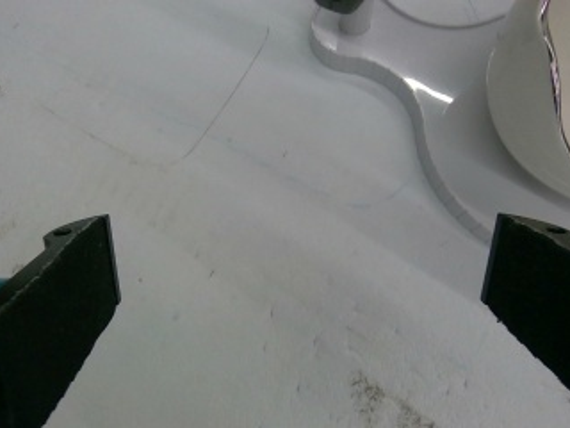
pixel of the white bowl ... 542,134
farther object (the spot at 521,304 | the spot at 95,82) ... the spot at 95,82
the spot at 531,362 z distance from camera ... 0.209 meters
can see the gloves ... false
